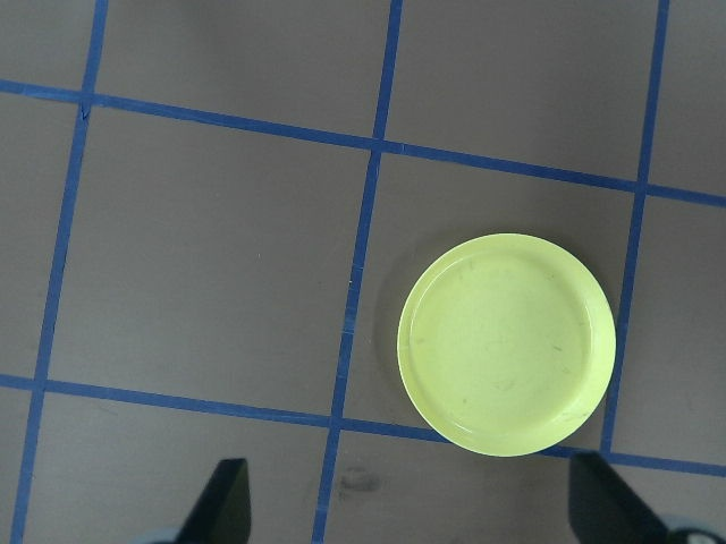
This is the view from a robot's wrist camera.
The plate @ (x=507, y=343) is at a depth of 44.8 centimetres.
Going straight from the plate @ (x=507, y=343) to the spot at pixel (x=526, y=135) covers 18.0 centimetres.
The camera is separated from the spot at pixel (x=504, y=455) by 43.5 centimetres.
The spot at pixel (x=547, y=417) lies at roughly 44.8 centimetres from the camera.
